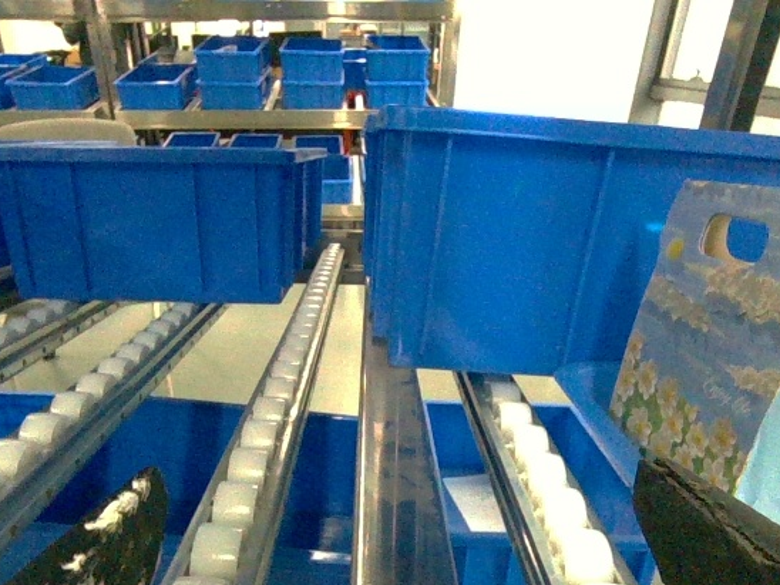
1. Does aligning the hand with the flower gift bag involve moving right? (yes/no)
yes
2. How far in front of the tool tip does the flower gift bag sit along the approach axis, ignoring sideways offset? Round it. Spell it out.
fifteen centimetres
